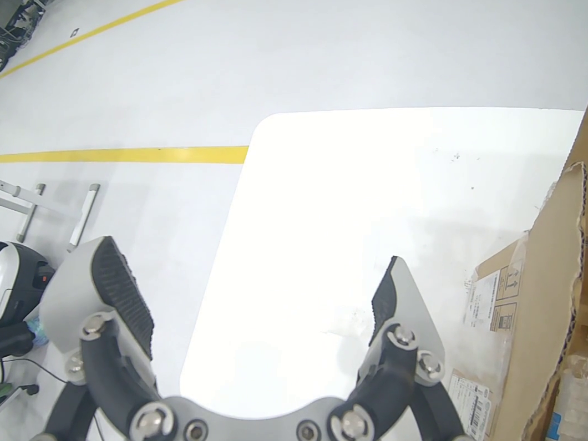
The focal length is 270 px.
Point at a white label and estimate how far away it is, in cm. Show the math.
Position in the image: (482, 293)
Opposite edges: (476, 327), (486, 276)
Size in pixels = sqrt((486 - 476)^2 + (327 - 276)^2) = 52 px
Physical size: about 6.1 cm
Depth = focal length * physical size / size in pixels = 270 * 6.1 / 52 = 31.7 cm
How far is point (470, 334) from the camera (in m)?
0.313
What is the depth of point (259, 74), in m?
1.470
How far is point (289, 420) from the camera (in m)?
0.063
